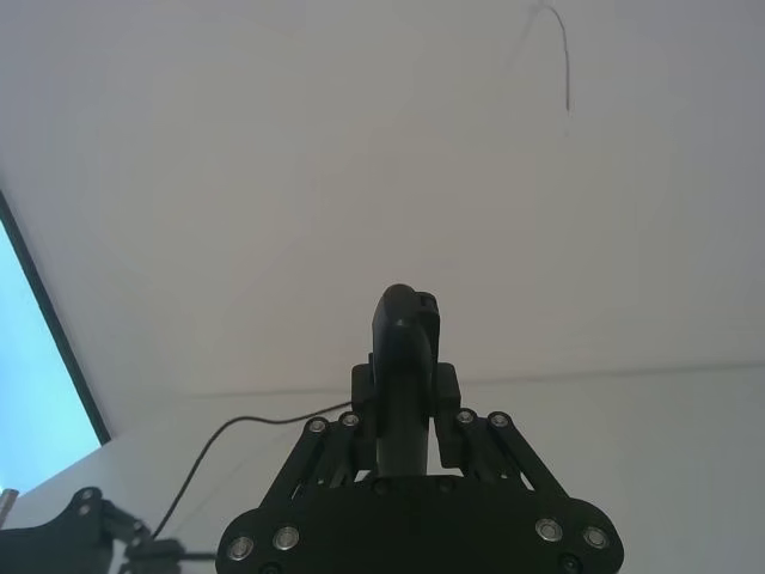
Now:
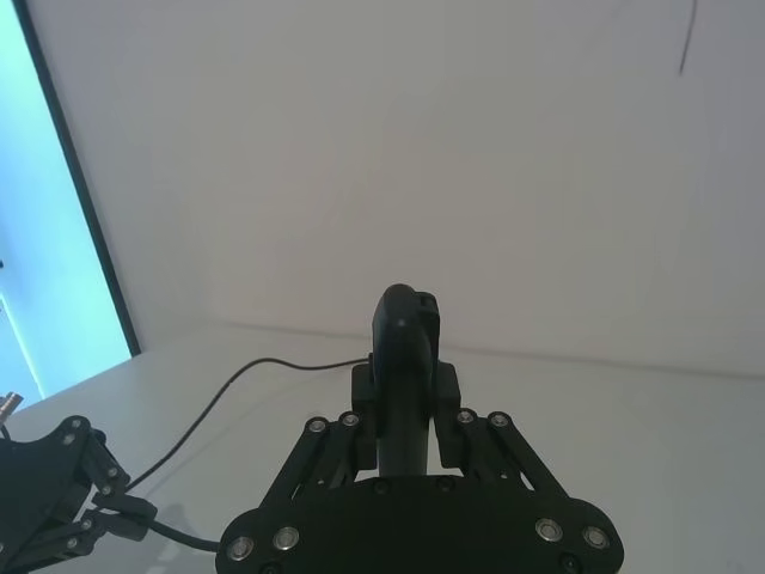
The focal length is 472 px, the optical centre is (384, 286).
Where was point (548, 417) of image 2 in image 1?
hidden
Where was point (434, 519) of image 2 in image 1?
on the gripper
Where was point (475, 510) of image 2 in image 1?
on the gripper
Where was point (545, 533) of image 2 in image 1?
on the gripper
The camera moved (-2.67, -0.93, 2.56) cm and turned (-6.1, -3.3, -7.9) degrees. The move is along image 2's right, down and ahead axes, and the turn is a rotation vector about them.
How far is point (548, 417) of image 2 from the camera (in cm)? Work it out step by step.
Match in image 1: hidden, so can't triangulate
Depth ≈ 49.8 cm
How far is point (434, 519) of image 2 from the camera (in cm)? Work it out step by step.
Match in image 1: it moves with the camera, so can't triangulate
Depth ≈ 10.3 cm
